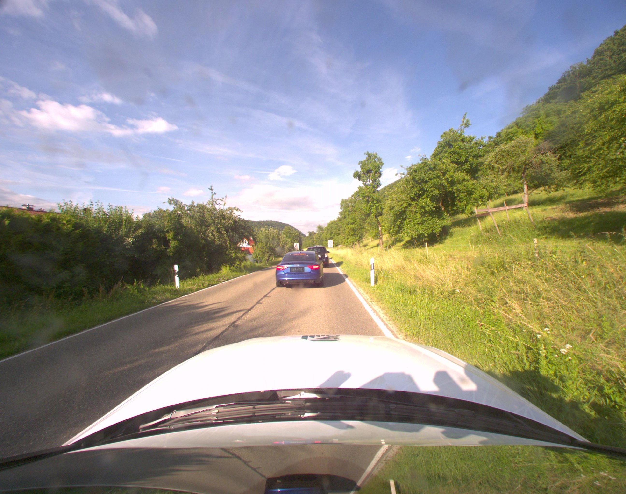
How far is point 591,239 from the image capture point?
828 centimetres

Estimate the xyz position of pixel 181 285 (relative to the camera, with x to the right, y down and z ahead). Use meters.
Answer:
(-5.73, 1.67, 9.87)

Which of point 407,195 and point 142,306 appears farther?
point 407,195

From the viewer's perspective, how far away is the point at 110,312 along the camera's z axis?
18.6 ft

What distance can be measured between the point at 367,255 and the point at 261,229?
27048 millimetres

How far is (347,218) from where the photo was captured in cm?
3583

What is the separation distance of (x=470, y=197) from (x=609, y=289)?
17.8 meters

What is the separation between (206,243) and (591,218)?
73.0ft

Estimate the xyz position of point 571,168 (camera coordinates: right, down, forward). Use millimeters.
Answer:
(7559, -2254, 6974)

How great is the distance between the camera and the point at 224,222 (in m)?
20.3

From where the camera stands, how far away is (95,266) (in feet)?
32.6

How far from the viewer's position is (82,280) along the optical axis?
8895mm

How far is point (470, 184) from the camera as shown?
1657 centimetres

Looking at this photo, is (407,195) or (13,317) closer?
(13,317)

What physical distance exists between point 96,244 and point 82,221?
1654 mm

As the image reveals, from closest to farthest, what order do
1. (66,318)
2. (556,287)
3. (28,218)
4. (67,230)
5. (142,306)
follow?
(556,287) < (66,318) < (142,306) < (28,218) < (67,230)

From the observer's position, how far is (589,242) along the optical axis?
26.3 feet

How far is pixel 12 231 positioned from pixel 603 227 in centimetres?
2068

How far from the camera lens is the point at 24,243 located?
24.5 ft

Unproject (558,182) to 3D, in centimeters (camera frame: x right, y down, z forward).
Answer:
(2330, -608, 2268)

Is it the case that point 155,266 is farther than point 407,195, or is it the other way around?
point 407,195

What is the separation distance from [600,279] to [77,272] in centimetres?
1471

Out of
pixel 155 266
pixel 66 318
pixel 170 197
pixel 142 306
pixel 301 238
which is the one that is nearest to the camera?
pixel 66 318
